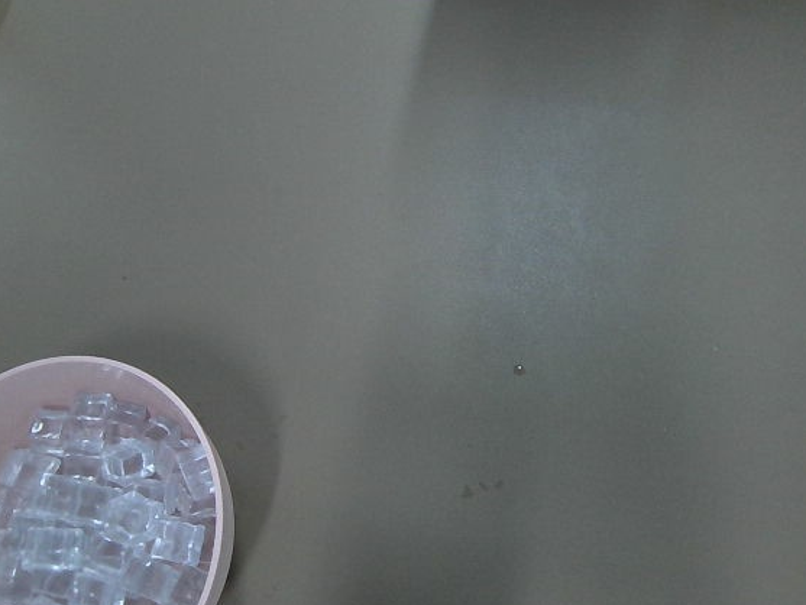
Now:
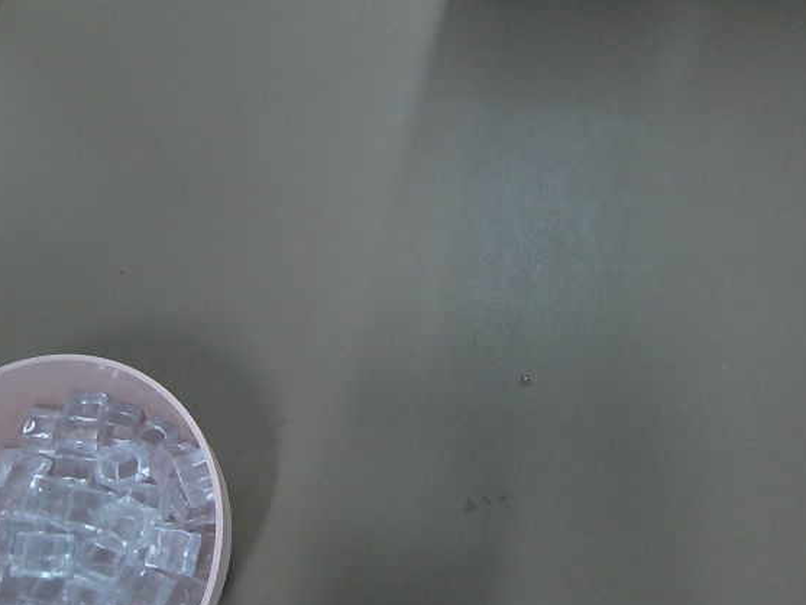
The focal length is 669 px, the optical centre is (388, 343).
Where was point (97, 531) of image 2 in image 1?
[105, 526]
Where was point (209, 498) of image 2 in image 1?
[211, 491]
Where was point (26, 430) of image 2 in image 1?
[35, 431]
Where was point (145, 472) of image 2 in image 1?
[150, 468]
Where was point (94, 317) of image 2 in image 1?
[100, 321]
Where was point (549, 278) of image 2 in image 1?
[540, 268]
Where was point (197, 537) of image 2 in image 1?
[201, 529]
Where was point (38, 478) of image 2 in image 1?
[47, 476]
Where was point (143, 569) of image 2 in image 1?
[150, 561]
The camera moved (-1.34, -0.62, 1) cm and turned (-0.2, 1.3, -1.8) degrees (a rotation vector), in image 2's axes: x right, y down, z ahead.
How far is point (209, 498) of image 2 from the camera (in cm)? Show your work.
Same point in image 1: (211, 491)
Lens distortion: small
Corrected for the turn = (211, 491) rotated by (0.2, -1.3, 1.8) degrees = (190, 484)
Disparity in x = 190 - 209 = -19 px
Pixels from centre = 190 - 388 = -198 px
Depth = (focal length * move right - pixels from centre * move ahead) / disparity = (669 * (-1.34) - (-198) * 1) / (-19) = (-896.46 - (-198)) / (-19) = -698.46 / (-19) = 36.8 cm
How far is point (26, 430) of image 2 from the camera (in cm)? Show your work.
Same point in image 1: (35, 431)
Lens distortion: small
Corrected for the turn = (35, 431) rotated by (0.2, -1.3, 1.8) degrees = (13, 418)
Disparity in x = 13 - 26 = -13 px
Pixels from centre = 13 - 388 = -375 px
Depth = (focal length * move right - pixels from centre * move ahead) / disparity = (669 * (-1.34) - (-375) * 1) / (-13) = (-896.46 - (-375)) / (-13) = -521.46 / (-13) = 40.1 cm
